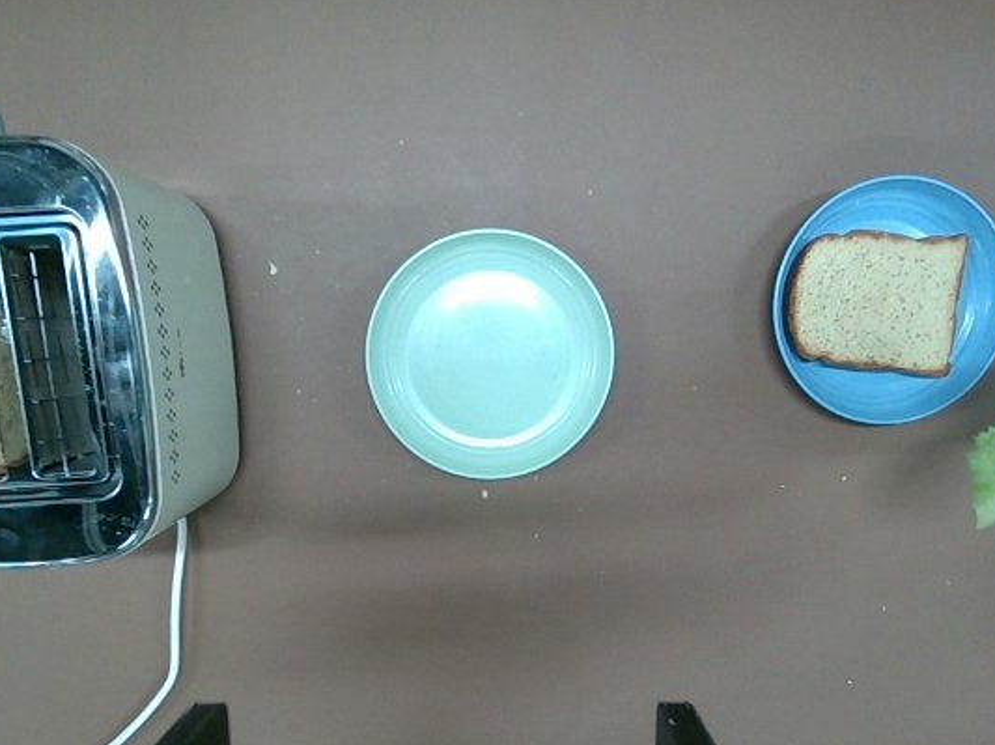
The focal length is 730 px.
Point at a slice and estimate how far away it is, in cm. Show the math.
Position in the image: (872, 297)
Edges: (789, 289), (957, 307)
Span in pixels = √((957 - 789)² + (307 - 289)²) = 169 px
Real span ≈ 14.0 cm
Distance from the camera = focal length × real span / span in pixels = 730 × 14.0 / 169 = 60.5 cm
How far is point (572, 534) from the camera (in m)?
0.627
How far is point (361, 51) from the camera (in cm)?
55.9
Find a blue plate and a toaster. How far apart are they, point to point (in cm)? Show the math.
Blue plate: pixel (906, 204), depth ≈ 58.1 cm
Toaster: pixel (94, 264), depth ≈ 40.5 cm
Offset in the image plane ≈ 56.8 cm
Depth offset = 58.1 - 40.5 = 17.6 cm
Total distance = √(offset in the image plane² + depth offset²) = √(56.8² + 17.6²) = 59.5 cm
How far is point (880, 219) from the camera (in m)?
0.585
